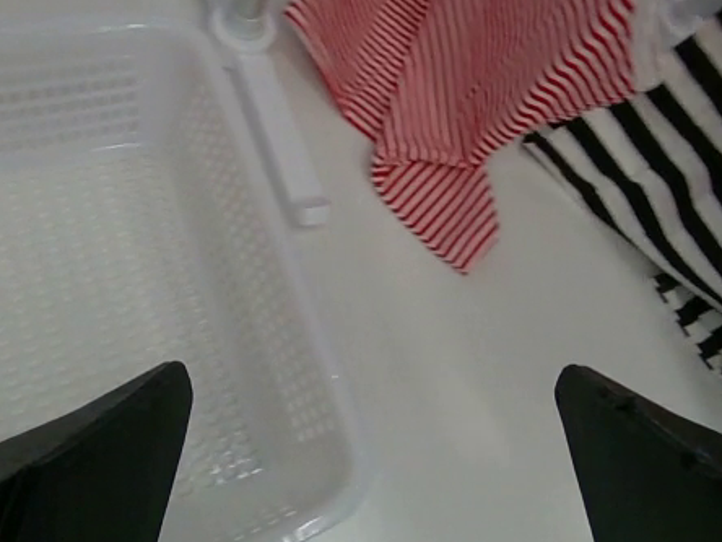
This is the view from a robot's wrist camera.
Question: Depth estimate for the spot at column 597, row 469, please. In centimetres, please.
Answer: Approximately 12 cm

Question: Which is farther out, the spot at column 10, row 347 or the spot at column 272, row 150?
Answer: The spot at column 272, row 150

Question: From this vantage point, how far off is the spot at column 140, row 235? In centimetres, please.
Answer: Approximately 47 cm

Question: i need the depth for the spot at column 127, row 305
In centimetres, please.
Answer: Approximately 45 cm

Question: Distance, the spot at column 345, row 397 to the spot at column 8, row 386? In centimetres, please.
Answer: Approximately 22 cm

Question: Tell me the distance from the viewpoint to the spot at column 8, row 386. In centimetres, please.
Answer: Approximately 41 cm

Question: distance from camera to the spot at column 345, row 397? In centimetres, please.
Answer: Approximately 37 cm

